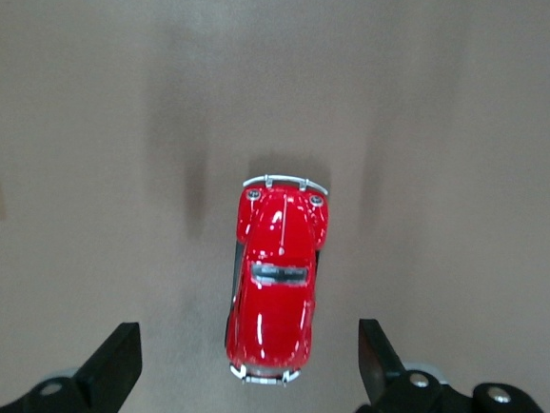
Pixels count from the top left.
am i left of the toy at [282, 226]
Yes
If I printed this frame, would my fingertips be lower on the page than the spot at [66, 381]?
No
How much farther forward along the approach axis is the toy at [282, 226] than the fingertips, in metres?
0.006 metres
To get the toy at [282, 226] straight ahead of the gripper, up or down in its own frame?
Up
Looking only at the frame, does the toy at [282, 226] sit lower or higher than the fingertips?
Higher
